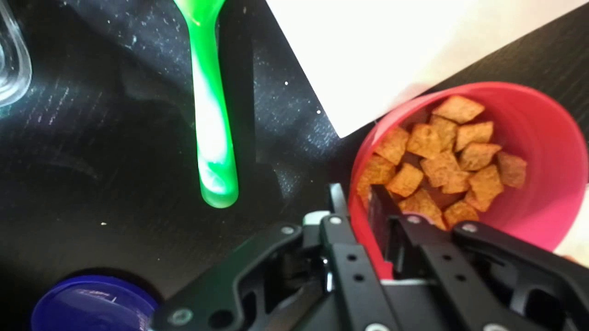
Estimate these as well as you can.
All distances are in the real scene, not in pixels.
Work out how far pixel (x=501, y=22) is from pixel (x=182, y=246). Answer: Roughly 9 in.
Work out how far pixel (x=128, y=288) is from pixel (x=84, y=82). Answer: Roughly 5 in.
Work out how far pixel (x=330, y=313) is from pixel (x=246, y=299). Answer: Roughly 1 in.
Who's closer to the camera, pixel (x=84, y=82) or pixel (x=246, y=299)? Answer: Pixel (x=246, y=299).
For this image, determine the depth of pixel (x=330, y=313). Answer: Roughly 3 in.
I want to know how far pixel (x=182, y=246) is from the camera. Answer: Roughly 9 in.
